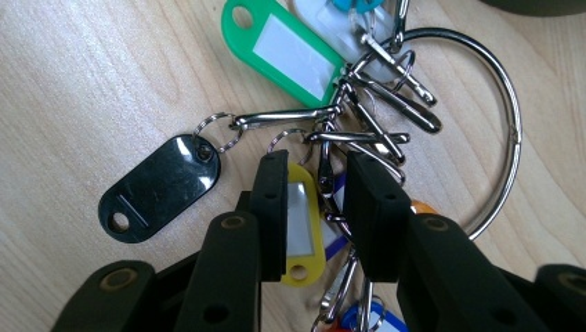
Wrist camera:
To get to the spot where the yellow tag at pixel 301,228 is, the black tag at pixel 161,187 should go, by the camera's axes, 4.9 cm to the right, 1.2 cm down and 1.0 cm back.
The horizontal direction the green tag at pixel 284,53 must move in the image to reach the black tag at pixel 161,187 is left.
In this shot, the vertical image direction of the green tag at pixel 284,53 with respect to the black tag at pixel 161,187 is up.
